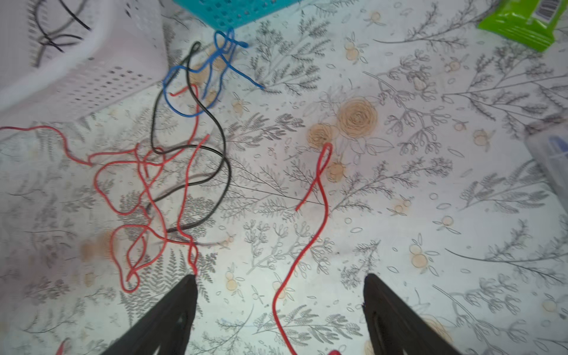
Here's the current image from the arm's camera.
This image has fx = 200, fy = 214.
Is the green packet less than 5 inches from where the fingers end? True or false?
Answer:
false
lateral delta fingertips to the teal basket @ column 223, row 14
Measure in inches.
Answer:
2.6 to the left
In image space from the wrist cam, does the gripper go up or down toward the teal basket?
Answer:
up
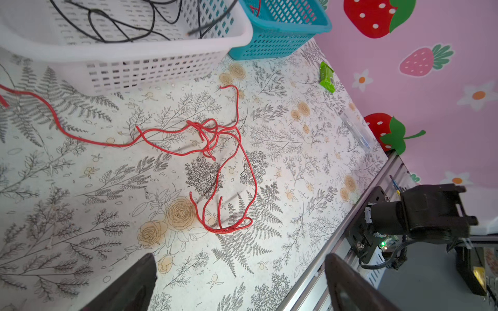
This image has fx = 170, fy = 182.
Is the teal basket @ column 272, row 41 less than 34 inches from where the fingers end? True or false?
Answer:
true
